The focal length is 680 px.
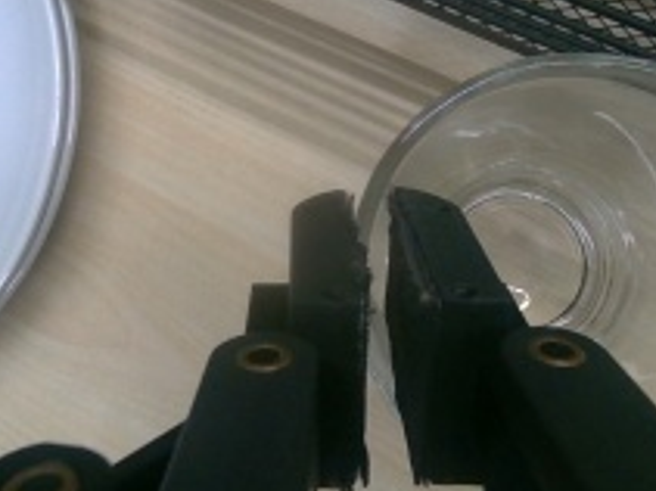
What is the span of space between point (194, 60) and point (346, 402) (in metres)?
0.17

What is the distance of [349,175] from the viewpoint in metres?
0.21

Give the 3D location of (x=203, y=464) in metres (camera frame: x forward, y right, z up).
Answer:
(0.057, -0.010, -0.018)

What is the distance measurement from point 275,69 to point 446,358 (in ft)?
0.51

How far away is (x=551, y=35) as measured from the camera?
17.1 centimetres

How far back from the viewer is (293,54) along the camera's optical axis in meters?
0.21

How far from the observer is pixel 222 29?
0.711 feet

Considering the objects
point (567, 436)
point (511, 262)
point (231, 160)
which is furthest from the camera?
point (231, 160)

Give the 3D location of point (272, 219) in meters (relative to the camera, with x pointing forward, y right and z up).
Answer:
(0.214, -0.018, 0.009)

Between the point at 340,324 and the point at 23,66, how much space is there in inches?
7.17

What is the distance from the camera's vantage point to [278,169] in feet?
0.70

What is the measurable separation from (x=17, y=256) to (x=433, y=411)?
16.7 cm

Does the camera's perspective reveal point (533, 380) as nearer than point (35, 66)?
Yes

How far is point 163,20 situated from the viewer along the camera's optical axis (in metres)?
0.22

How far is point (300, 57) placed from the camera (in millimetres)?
212

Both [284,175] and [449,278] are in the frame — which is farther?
[284,175]

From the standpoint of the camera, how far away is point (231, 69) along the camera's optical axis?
216mm

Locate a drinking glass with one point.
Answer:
(645, 212)
